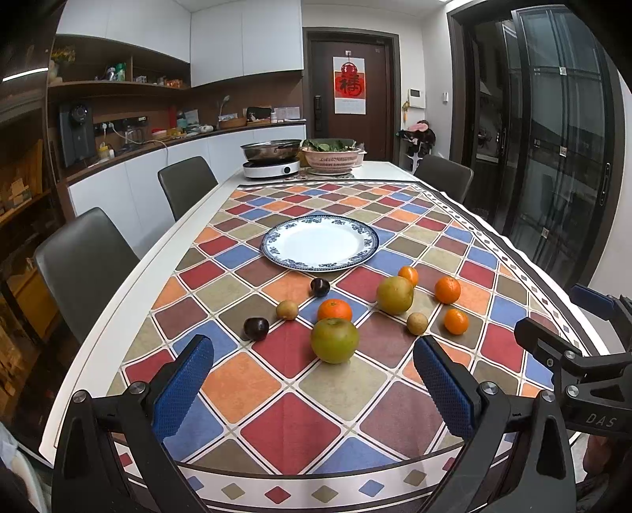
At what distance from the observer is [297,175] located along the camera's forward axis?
0.97 metres

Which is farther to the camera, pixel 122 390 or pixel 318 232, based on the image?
pixel 318 232

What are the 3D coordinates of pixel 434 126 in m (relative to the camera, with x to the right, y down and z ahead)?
(1.172, -1.379, 1.844)

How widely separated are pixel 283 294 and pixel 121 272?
0.72 metres

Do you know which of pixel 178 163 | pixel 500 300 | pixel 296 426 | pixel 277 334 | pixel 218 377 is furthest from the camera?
pixel 178 163

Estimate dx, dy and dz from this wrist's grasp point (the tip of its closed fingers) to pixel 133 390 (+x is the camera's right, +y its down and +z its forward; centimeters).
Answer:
(-6.3, 0.8, -7.1)

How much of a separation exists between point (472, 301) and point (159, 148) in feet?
5.30

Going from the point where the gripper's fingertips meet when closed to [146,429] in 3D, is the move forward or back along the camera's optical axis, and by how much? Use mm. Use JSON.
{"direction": "back", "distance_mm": 86}

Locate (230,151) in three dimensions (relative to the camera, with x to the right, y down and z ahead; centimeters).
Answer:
(-73.3, -103.5, 188.9)

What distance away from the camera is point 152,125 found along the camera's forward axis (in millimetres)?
1458

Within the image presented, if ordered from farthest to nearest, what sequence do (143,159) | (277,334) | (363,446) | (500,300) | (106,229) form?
(143,159) → (106,229) → (500,300) → (277,334) → (363,446)

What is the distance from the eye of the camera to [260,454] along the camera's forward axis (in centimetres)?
16.1

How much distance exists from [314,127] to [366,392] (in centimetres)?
251.8

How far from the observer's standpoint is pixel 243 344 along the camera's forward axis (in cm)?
26.8

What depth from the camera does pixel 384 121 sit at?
2.19 m

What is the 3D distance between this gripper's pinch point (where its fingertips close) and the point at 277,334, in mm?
164

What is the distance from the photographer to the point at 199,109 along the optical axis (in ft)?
6.02

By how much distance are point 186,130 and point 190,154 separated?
631mm

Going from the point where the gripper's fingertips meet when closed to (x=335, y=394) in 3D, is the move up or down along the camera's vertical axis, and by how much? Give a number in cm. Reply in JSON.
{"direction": "down", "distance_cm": 8.8}

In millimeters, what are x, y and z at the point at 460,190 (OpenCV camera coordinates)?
(541, -289, 743)

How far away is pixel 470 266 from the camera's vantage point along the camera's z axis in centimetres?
38.4

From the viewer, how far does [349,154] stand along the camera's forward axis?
86.9cm

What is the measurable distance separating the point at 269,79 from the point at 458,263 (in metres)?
2.29

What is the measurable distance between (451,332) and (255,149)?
0.93m

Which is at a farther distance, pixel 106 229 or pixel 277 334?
pixel 106 229

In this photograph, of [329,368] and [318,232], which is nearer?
[329,368]

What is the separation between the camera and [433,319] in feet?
0.94
